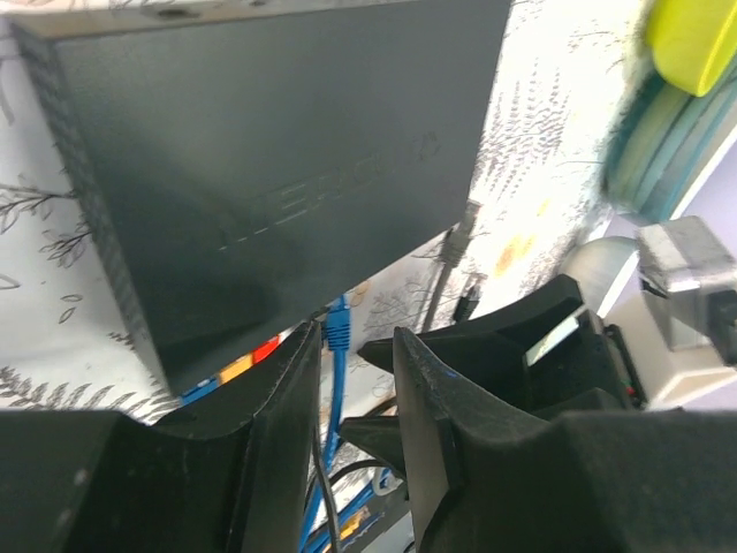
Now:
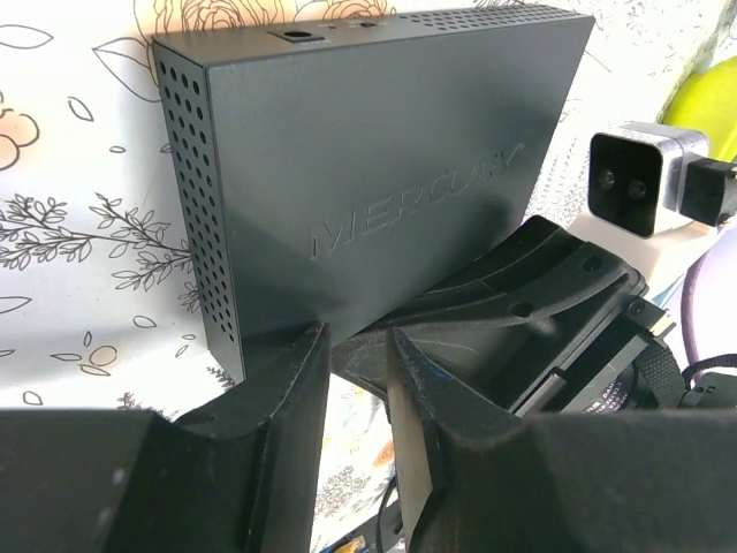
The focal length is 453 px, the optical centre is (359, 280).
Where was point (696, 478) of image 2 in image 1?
on the gripper
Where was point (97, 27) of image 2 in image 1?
out of view
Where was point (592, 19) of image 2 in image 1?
out of view
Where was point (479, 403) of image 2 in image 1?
on the gripper
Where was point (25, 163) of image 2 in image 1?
out of view
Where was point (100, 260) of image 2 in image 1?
out of view
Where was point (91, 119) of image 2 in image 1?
out of view
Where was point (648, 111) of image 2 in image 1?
[625, 19]
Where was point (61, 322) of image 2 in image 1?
out of view
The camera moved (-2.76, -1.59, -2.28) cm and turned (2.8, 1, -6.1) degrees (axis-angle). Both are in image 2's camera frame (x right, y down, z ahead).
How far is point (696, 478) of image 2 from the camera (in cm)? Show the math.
Match in image 1: it moves with the camera, so can't triangulate
Depth ≈ 3.0 cm
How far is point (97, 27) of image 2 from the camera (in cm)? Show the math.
Match in image 1: out of view, so can't triangulate
Depth ≈ 8.7 cm
